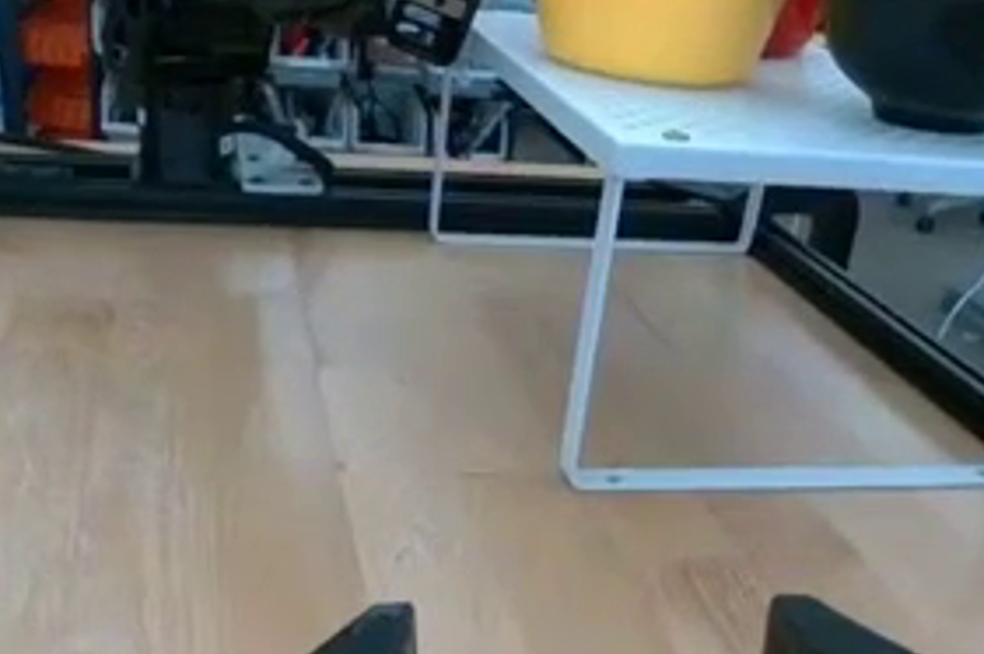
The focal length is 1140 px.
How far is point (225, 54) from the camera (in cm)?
64.8
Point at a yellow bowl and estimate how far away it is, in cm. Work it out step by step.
Location: (642, 22)
Edges: (538, 4), (763, 36)
Span in pixels = √((763 − 538)² + (36 − 4)²) = 227 px
Real span ≈ 9.8 cm
Distance from the camera = focal length × real span / span in pixels = 1140 × 9.8 / 227 = 49.2 cm
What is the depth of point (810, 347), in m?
0.612
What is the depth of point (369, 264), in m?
0.662
